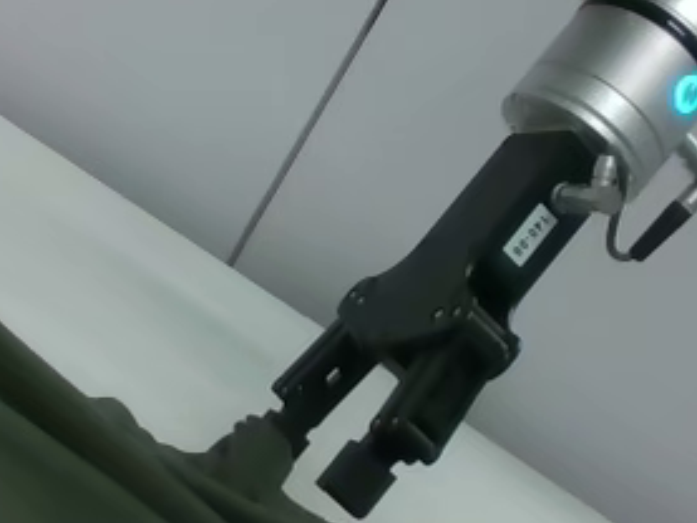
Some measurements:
Tell me how far into the scene the surface at (152, 26) sits, measured from the camera.
91.4 cm
Distance from camera to the surface at (225, 101): does it exceed 40 cm? Write 1 for yes and 0 for no.
1
How far away does the surface at (152, 363) sit from the point where this was shot?
66.9 cm
Is the surface at (330, 106) more than 40 cm from where the picture was taken? Write 1 for yes and 0 for no.
1
Depth of the surface at (459, 89) from the viewer?
87.8 cm
